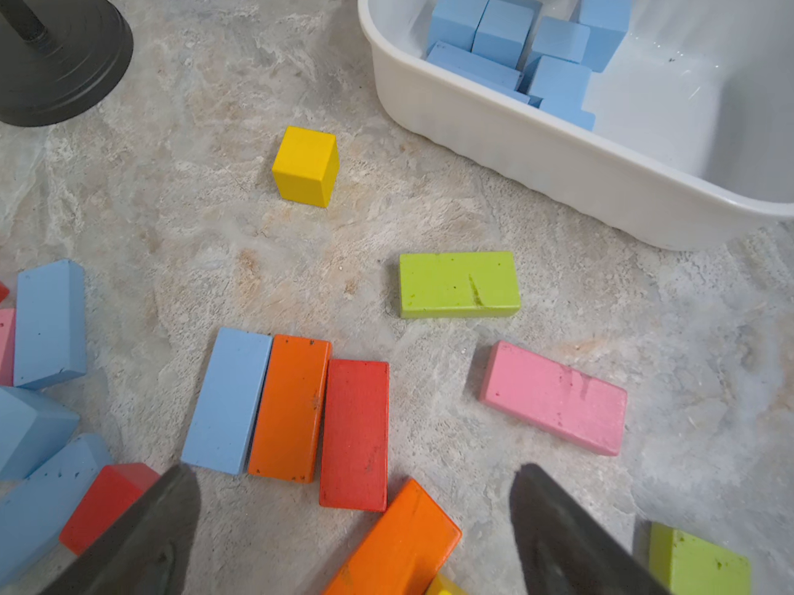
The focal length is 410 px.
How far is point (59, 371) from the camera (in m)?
0.20
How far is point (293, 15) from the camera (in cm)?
30.7
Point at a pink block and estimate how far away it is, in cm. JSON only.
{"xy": [535, 388], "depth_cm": 18.9}
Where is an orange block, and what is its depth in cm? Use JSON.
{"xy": [284, 447], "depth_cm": 18.4}
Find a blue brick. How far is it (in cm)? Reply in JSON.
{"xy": [215, 445], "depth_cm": 18.5}
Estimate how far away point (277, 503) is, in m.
0.19
